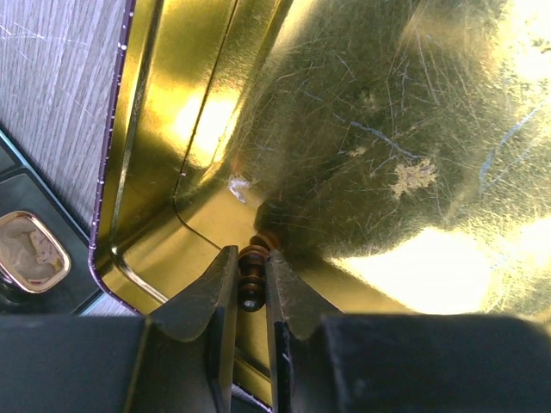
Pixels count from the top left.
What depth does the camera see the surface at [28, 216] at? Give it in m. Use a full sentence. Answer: Relative to the camera, the surface at [28, 216] sits at a depth of 0.172m.
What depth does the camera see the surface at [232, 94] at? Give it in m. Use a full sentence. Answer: Relative to the camera, the surface at [232, 94] sits at a depth of 0.131m.
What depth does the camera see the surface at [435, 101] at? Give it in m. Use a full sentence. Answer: Relative to the camera, the surface at [435, 101] sits at a depth of 0.108m.
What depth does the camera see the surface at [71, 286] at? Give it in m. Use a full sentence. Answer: Relative to the camera, the surface at [71, 286] sits at a depth of 0.187m.
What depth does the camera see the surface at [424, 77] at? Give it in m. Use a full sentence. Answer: Relative to the camera, the surface at [424, 77] sits at a depth of 0.106m.
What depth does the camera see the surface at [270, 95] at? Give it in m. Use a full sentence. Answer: Relative to the camera, the surface at [270, 95] sits at a depth of 0.126m.
